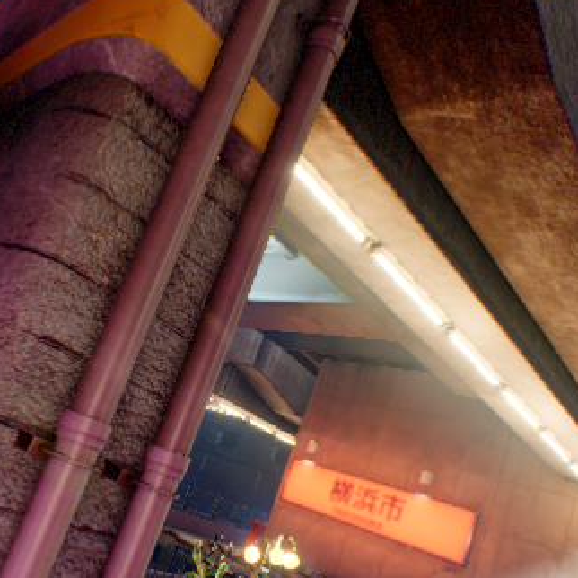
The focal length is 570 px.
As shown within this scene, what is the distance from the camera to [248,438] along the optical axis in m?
55.1

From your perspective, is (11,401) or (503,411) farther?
(503,411)

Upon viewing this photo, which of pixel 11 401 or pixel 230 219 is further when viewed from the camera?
pixel 230 219

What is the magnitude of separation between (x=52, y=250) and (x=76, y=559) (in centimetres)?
159

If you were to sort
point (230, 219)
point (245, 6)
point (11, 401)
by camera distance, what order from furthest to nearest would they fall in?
1. point (230, 219)
2. point (245, 6)
3. point (11, 401)

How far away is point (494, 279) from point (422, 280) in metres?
1.10

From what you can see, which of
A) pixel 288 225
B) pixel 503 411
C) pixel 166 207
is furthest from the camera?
pixel 503 411

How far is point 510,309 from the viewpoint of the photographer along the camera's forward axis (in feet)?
30.0

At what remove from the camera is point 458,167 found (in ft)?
22.7

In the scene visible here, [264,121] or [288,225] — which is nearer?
[264,121]

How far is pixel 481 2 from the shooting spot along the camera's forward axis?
534cm

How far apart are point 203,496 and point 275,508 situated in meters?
42.7

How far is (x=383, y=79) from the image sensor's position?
6.22 meters

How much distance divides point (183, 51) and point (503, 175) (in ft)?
15.3

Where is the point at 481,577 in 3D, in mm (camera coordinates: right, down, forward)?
(5272, 8144, 16559)

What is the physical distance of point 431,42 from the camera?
5746 mm

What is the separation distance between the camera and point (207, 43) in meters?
3.22

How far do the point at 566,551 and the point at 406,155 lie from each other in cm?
1377

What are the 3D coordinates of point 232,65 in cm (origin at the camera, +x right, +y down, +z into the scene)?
(-32, -112, 305)

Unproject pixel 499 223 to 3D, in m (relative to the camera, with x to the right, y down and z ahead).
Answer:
(2.44, -0.73, 7.68)

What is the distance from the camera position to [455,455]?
18700 mm

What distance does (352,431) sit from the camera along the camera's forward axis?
68.9ft

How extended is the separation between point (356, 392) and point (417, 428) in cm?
276
